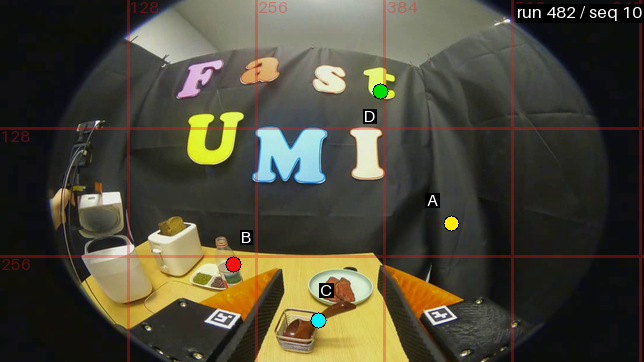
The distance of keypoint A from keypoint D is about 87cm.
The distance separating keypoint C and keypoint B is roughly 29cm.
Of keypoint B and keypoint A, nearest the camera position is keypoint B.
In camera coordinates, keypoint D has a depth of 94cm.
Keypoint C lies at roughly 25cm from the camera.
